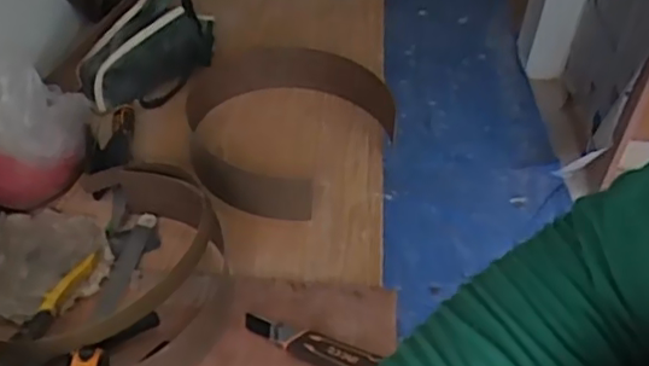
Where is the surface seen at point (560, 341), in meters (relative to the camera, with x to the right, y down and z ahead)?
(0.115, 0.077, 0.350)

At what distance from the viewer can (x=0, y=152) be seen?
3.076 feet

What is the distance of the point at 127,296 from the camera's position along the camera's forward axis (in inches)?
35.19

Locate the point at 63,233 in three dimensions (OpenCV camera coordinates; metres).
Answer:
(-0.369, 0.072, 0.973)

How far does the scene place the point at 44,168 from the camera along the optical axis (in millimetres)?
964

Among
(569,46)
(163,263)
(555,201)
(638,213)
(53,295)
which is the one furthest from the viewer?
(569,46)

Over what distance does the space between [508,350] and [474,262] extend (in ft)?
4.896

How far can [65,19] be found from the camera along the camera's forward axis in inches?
51.27

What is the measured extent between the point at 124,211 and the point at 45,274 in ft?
0.527

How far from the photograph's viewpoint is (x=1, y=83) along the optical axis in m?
0.915

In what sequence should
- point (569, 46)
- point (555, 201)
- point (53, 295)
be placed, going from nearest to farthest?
1. point (53, 295)
2. point (555, 201)
3. point (569, 46)

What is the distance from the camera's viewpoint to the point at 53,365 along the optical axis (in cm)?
80.8

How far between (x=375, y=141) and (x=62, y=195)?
1.653ft

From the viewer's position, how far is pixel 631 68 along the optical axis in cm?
167.5

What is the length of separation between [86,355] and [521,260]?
0.555 metres

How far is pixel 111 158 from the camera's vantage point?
109.6cm

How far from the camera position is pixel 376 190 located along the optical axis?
1.085 meters

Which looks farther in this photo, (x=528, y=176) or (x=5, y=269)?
(x=528, y=176)

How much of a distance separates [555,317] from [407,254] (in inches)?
50.86

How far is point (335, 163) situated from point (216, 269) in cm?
30.2

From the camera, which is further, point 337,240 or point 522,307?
point 337,240

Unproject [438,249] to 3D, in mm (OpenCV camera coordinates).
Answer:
(268, 158, 1682)

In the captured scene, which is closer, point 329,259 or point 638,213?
point 638,213
